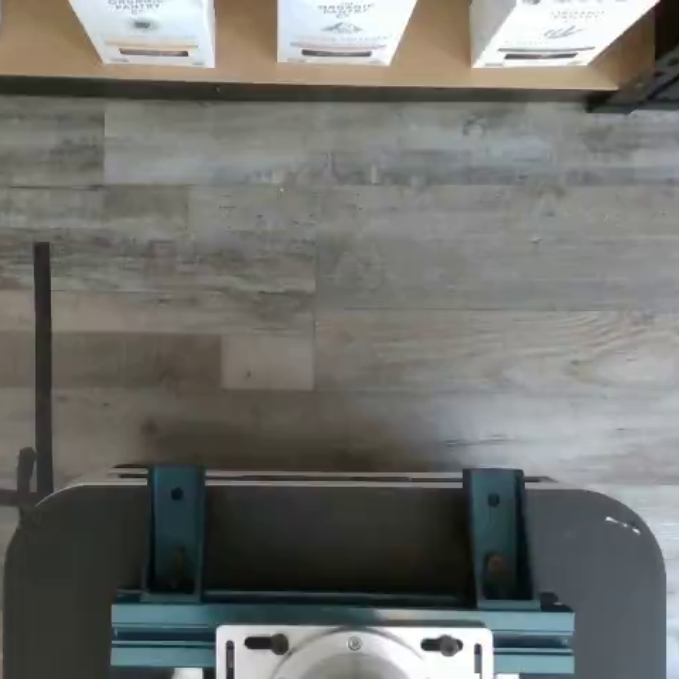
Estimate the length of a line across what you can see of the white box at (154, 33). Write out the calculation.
Actual size ~ 12.2 cm
Edges: (88, 33), (214, 33)
Size in the image = 214 - 88 = 126 px
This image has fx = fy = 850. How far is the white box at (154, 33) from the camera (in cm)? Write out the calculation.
Depth = focal length * actual size / size in the image = 850 * 12.2 / 126 = 82.3 cm
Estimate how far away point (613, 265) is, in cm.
97.5
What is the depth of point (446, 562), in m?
0.647
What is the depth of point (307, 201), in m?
0.986
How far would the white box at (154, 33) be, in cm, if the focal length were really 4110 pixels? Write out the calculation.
Depth = focal length * actual size / size in the image = 4110 * 12.2 / 126 = 398.0 cm
